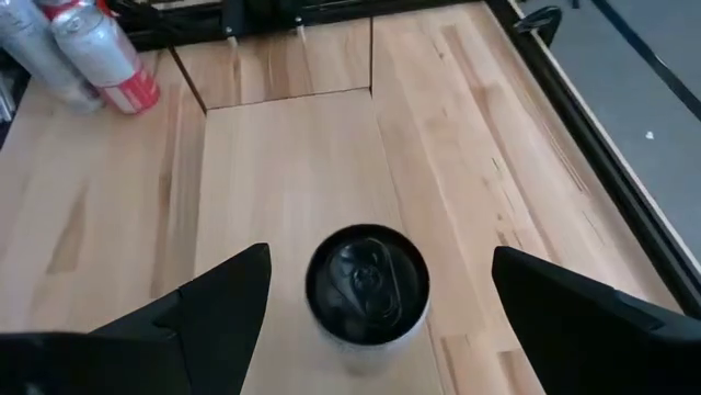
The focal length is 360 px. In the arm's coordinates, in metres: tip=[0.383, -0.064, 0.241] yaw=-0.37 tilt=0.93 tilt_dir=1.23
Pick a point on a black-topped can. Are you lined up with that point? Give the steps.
Black-topped can: at (368, 283)
Where the gripper would land if it went straight down: (387, 304)
Gap right in the picture ≈ -0.008 m
Gap up in the picture ≈ 0.009 m
Picture right, in the arm's axes = (cos(yaw), sin(yaw)) = (cos(-0.37), sin(-0.37)) = (0.932, -0.362)
Picture up, in the arm's axes = (-sin(yaw), cos(yaw)) = (0.362, 0.932)
Move = gap right × picture right + gap up × picture up = -0.008 × (0.932, -0.362) + 0.009 × (0.362, 0.932) = (-0.004, 0.011) m
New position = tip + move = (0.383, -0.064) + (-0.004, 0.011) = (0.379, -0.053) m
Length of the move = √((-0.004)² + 0.011²) = 0.012 m
Lined up (within 0.02 m)? 0.012 < 0.02, so yes
